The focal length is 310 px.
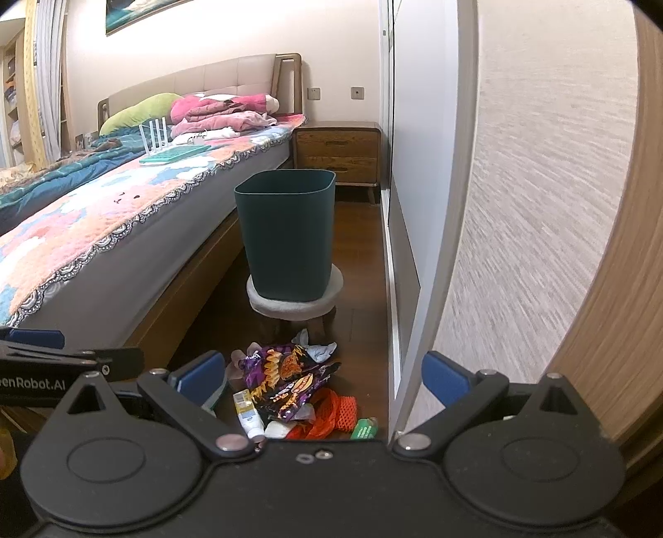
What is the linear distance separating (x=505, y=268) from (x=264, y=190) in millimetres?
676

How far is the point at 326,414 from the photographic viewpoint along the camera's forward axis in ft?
2.003

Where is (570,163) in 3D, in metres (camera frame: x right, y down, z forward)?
(0.112, -0.055, 0.102)

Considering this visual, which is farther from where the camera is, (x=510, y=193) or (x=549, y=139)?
(x=510, y=193)

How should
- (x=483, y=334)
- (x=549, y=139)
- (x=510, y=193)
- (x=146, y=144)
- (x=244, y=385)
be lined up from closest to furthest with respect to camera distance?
1. (x=549, y=139)
2. (x=510, y=193)
3. (x=483, y=334)
4. (x=244, y=385)
5. (x=146, y=144)

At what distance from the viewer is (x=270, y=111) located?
1426 millimetres

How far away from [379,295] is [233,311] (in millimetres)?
472

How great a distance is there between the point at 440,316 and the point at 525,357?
213 millimetres

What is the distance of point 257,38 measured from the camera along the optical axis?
1.404m

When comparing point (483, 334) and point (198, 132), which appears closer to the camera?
point (483, 334)

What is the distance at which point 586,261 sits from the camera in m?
0.096

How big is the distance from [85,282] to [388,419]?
2.137ft

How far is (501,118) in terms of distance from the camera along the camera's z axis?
17.3 cm

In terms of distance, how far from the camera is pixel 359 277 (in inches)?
42.70

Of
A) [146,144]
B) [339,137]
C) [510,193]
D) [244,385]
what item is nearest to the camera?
[510,193]

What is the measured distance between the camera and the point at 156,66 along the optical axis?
58.30 inches

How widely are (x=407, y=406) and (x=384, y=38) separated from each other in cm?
180.0

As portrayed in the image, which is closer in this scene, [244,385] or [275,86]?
[244,385]

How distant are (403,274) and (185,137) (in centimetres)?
113.0

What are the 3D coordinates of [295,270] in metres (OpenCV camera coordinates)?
(-0.072, -0.028, 0.687)

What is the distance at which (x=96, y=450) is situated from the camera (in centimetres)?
4.3

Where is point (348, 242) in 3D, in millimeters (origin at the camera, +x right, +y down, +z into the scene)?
(88, -173, 1298)

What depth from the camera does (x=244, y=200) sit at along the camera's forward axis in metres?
0.595
